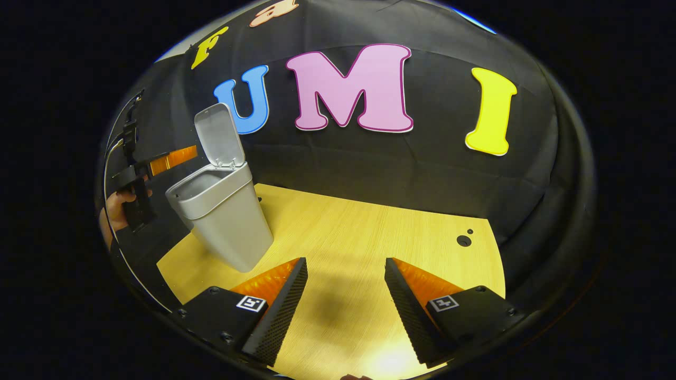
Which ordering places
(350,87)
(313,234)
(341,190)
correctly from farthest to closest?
(341,190)
(313,234)
(350,87)

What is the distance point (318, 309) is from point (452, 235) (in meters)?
0.488

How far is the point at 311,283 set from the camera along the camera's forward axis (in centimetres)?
37.2

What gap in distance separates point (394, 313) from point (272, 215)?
559 mm

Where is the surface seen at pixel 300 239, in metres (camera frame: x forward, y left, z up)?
(0.514, 0.126, -0.162)

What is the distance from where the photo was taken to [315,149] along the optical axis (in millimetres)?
559

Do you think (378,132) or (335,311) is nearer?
(335,311)

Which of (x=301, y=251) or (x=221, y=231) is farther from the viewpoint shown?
(x=301, y=251)

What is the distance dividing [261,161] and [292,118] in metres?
0.303

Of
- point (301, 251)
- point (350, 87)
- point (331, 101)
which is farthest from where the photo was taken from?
point (301, 251)

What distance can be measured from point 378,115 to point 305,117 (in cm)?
23.0

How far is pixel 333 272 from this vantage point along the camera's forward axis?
0.402m

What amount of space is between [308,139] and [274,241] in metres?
0.403

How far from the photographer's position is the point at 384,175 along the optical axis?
54.1 cm

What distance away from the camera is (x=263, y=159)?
68.3cm

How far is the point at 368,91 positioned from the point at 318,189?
47.0 cm

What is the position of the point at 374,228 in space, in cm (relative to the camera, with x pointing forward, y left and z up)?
(54.1, -11.6, -12.6)

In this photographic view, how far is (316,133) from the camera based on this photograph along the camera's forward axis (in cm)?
51.4

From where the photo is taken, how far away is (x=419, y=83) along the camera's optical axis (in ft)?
0.999

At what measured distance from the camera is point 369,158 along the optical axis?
1.691 feet

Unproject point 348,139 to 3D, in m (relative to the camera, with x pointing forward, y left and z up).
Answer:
(0.494, -0.026, 0.192)

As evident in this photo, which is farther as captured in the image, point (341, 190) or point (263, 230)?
point (341, 190)

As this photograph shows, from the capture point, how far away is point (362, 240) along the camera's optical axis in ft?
1.638
